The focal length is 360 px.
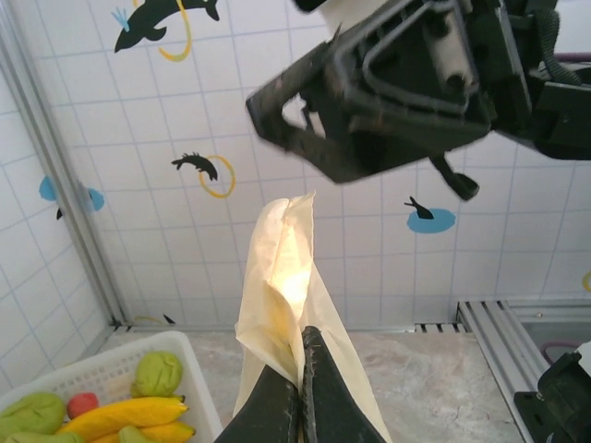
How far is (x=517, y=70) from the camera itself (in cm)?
14.9

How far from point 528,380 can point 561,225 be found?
27.7 cm

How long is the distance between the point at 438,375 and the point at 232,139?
512mm

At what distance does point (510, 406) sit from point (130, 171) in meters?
0.72

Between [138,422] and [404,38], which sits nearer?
[404,38]

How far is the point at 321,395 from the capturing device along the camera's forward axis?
6.1 centimetres

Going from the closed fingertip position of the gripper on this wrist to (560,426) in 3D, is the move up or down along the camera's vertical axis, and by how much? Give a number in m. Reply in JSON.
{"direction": "down", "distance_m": 0.210}

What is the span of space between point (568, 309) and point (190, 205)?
28.98 inches

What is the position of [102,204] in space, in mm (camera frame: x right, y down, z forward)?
(-372, -37, 699)

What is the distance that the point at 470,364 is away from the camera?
22.96 inches

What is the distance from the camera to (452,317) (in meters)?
0.73

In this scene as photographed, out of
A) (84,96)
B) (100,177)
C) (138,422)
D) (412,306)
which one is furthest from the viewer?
(412,306)

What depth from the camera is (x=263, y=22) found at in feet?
1.76

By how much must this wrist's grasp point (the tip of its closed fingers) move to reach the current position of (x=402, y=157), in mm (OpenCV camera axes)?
(49, -63, 72)

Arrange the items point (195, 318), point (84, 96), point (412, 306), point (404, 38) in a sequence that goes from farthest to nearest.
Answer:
point (195, 318), point (412, 306), point (84, 96), point (404, 38)

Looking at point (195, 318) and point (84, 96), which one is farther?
point (195, 318)

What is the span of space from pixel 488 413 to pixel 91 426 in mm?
540

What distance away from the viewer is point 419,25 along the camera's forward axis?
0.446 feet

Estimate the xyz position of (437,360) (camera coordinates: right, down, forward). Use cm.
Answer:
(23.7, 22.8, 59.7)

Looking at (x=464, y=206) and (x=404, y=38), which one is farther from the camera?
(x=464, y=206)

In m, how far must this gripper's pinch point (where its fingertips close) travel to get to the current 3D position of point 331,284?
0.65

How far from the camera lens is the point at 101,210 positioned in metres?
0.71

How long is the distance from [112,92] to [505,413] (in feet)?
2.56

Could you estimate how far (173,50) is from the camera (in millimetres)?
565

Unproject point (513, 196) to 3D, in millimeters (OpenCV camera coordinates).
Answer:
(377, -47, 616)

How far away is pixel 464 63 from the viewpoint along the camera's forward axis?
13.8 centimetres

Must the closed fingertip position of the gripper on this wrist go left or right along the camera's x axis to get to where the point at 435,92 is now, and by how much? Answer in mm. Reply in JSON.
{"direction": "right", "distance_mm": 54}
